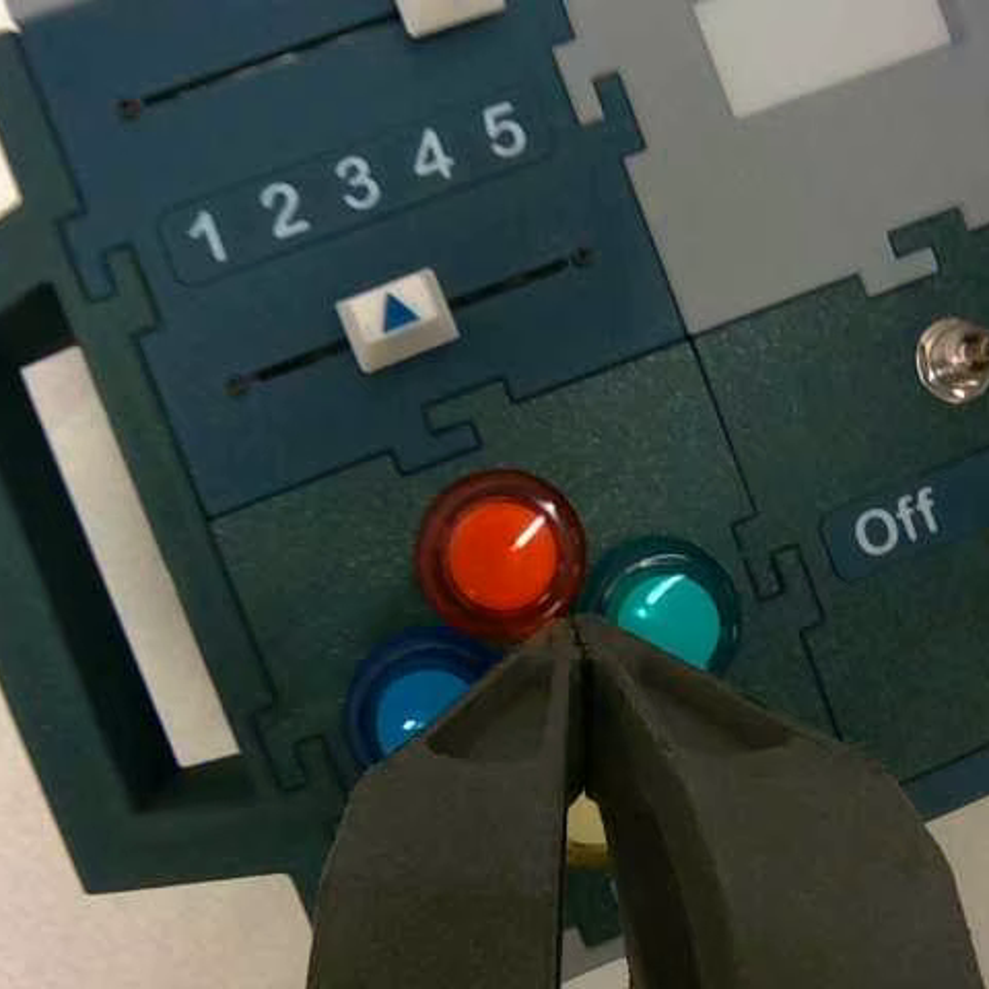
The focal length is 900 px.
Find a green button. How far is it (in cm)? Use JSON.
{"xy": [666, 606], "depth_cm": 16.8}
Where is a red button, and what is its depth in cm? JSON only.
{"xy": [499, 551], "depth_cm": 16.5}
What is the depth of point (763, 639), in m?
0.18
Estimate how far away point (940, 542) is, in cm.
18.1
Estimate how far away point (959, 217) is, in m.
0.18
